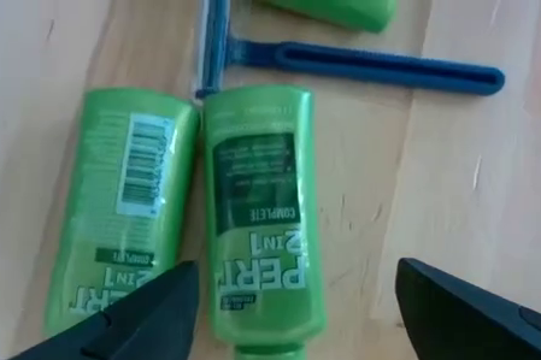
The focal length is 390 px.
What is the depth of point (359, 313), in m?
0.139
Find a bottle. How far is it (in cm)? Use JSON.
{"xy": [266, 308], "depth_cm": 11.3}
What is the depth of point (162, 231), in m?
0.116
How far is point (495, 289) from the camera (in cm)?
14.3
